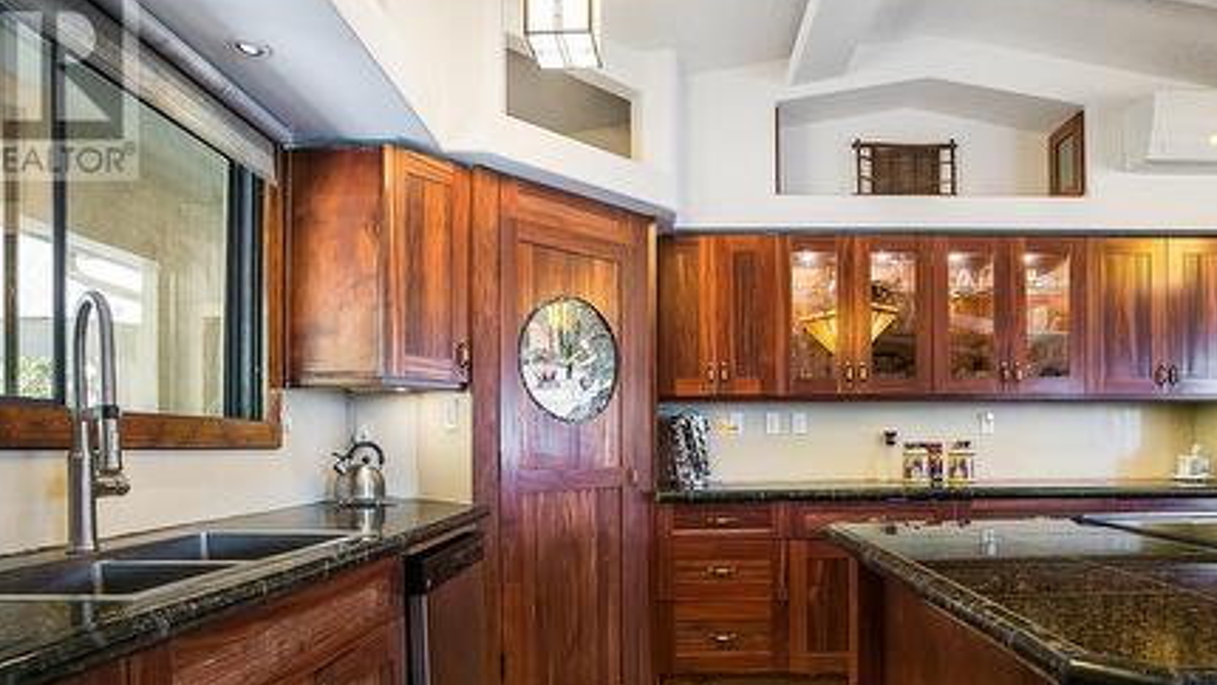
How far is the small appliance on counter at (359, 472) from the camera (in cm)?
272.7
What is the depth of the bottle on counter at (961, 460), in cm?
409.4
